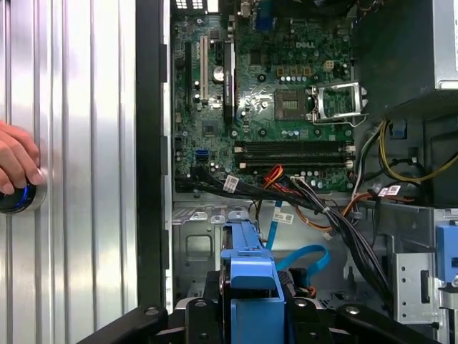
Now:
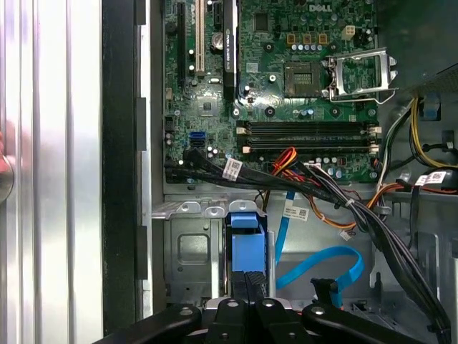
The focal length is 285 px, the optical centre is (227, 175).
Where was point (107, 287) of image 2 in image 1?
[140, 274]
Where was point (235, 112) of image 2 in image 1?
[233, 133]
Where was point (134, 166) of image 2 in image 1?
[159, 187]
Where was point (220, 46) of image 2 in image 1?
[221, 78]
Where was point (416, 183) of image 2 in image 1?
[379, 194]
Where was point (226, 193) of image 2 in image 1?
[226, 200]
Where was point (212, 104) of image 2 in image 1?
[214, 127]
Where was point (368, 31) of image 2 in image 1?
[345, 65]
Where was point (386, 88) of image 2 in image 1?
[359, 114]
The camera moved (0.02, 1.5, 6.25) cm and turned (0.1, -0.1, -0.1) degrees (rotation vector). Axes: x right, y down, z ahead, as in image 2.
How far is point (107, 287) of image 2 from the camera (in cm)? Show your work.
Same point in image 1: (140, 274)
Lens distortion: small
Without the rotation = (140, 274) rotated by (-0.1, 0.1, 0.1) degrees = (140, 274)
Disparity in x = 140 - 107 = 33 px
Pixels from centre = 140 - 227 = -87 px
Depth = (focal length * move right - pixels from centre * move ahead) / disparity = (285 * 0.02 - (-87) * 6.25) / 33 = (5.7 - (-543.75)) / 33 = 549.45 / 33 = 16.7 cm
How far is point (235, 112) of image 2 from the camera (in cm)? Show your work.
Same point in image 1: (233, 133)
Lens distortion: small
Without the rotation = (233, 133) rotated by (-0.1, 0.1, 0.1) degrees = (234, 134)
Disparity in y = 134 - 112 = 22 px
Pixels from centre = 134 - 175 = -41 px
Depth = (focal length * move down - pixels from centre * move ahead) / disparity = (285 * 1.5 - (-41) * 6.25) / 22 = (427.5 - (-256.25)) / 22 = 683.75 / 22 = 31.1 cm
